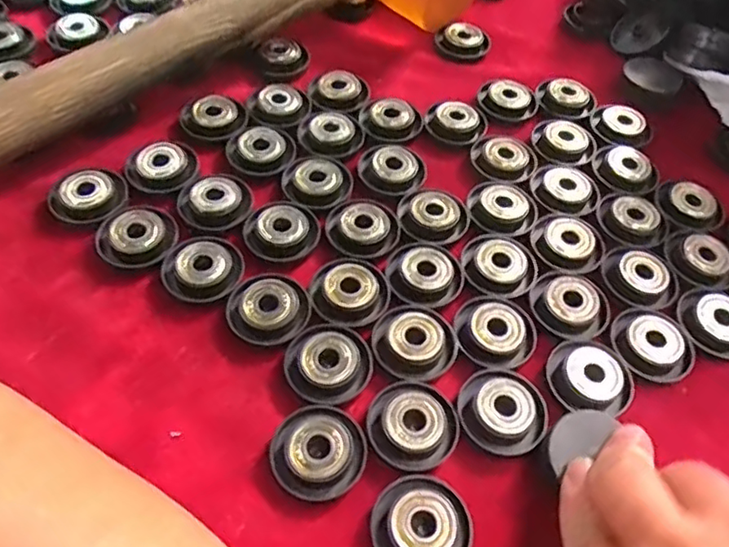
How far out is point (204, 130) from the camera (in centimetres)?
30.8

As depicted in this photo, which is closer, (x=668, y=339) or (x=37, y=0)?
(x=668, y=339)

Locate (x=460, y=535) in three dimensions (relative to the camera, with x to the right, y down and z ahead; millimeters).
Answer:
(32, 87, 199)

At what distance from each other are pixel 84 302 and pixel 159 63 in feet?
0.409

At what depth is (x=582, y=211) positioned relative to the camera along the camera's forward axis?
286 mm

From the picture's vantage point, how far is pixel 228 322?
0.241 metres

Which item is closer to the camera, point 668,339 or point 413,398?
point 413,398

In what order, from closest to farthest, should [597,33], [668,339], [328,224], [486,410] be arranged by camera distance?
[486,410] < [668,339] < [328,224] < [597,33]

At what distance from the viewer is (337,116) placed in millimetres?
309

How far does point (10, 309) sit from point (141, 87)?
0.122 meters

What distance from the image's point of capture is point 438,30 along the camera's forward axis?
14.24 inches

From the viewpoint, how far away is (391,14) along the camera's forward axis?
374mm

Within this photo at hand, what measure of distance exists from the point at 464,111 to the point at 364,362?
0.156 m

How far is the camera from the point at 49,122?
0.269m

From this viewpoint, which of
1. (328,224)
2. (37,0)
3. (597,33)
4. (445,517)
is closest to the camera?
(445,517)

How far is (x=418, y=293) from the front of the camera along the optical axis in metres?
0.253

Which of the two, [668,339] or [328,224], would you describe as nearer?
[668,339]

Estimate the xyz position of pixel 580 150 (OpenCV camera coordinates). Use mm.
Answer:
(112, -64, 311)

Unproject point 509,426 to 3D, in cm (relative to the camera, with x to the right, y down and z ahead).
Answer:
(5.3, 5.6, 21.9)

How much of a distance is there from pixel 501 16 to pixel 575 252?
0.637 ft

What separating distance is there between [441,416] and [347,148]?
14.5cm

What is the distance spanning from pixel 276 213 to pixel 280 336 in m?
0.060

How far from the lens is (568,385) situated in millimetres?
234
